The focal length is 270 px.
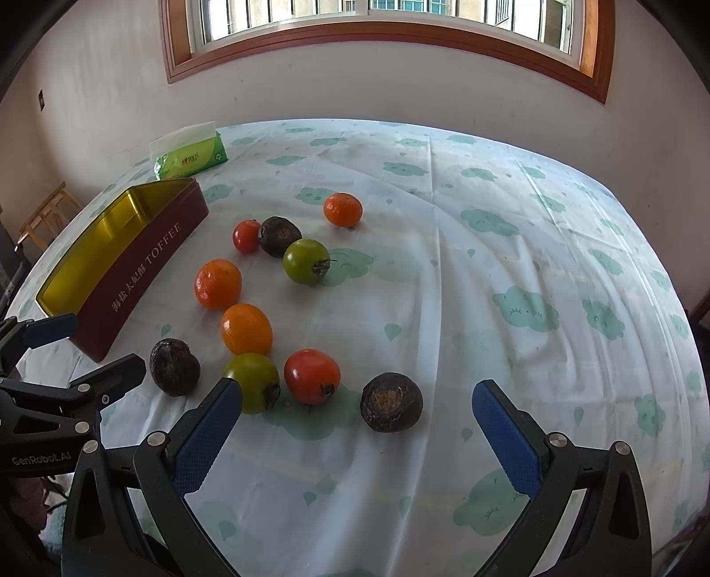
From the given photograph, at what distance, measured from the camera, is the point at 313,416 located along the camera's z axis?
156 millimetres

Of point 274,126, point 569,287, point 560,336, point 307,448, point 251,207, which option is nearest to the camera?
point 307,448

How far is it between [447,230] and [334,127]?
15.77 inches

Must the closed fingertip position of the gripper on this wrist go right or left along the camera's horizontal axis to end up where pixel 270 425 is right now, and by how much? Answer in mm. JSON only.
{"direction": "left", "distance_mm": 54}

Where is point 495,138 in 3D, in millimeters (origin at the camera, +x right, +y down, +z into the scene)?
(416, -488, 637)

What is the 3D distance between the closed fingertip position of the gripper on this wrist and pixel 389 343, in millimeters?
62

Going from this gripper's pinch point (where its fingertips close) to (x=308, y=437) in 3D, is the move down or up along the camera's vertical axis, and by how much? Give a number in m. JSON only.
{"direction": "down", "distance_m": 0.045}

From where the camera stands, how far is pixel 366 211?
285mm

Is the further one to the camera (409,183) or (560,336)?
(409,183)

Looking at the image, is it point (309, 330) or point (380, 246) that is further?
point (380, 246)

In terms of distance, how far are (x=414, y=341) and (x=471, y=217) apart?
0.18 m

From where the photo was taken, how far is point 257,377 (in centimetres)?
14.1

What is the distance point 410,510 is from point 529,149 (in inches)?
36.18

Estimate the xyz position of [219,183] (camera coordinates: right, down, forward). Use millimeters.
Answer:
(-208, -178, 351)

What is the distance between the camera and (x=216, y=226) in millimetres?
282

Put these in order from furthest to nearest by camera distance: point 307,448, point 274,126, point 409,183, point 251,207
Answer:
1. point 274,126
2. point 409,183
3. point 251,207
4. point 307,448

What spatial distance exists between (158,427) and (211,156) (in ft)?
1.43

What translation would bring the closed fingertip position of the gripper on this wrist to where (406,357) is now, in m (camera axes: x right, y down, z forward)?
(0.032, 0.001, 0.051)

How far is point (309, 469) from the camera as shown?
0.444 feet

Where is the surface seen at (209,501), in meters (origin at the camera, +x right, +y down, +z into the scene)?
(-0.091, 0.123, 0.116)

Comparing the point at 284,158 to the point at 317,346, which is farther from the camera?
the point at 284,158

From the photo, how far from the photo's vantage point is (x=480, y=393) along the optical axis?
10.3cm

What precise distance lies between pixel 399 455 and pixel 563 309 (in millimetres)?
197

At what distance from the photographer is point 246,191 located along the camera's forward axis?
0.33 metres

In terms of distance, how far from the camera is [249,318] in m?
0.17

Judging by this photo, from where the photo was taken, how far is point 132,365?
108 mm

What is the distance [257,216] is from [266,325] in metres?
0.17
